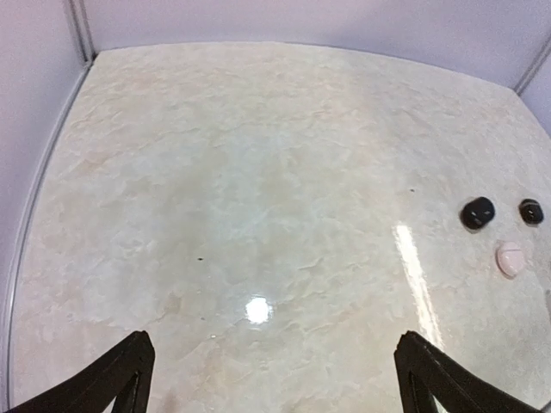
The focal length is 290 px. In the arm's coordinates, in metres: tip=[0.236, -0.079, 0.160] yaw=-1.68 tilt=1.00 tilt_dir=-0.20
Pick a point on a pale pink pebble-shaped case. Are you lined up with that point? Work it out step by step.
Pale pink pebble-shaped case: pixel (510, 255)
Where the gripper would land, going straight down: (247, 362)
Offset right in the image: about 0.342 m
Offset up in the image: about 0.098 m
Image right, in the arm's axes = (cos(yaw), sin(yaw)) = (cos(-1.68), sin(-1.68)) = (-0.109, -0.994)
Image up, in the arm's axes = (-sin(yaw), cos(yaw)) = (0.994, -0.109)
Move = offset right * image right + offset up * image up = 0.342 * (-0.109, -0.994) + 0.098 * (0.994, -0.109) = (0.060, -0.351) m
Goal = tip + move = (0.236, -0.079) + (0.060, -0.351) = (0.296, -0.430) m
Length of the move = sqrt(0.060^2 + (-0.351)^2) = 0.356 m
Lined up (within 0.02 m)? 0.356 >= 0.02, so no
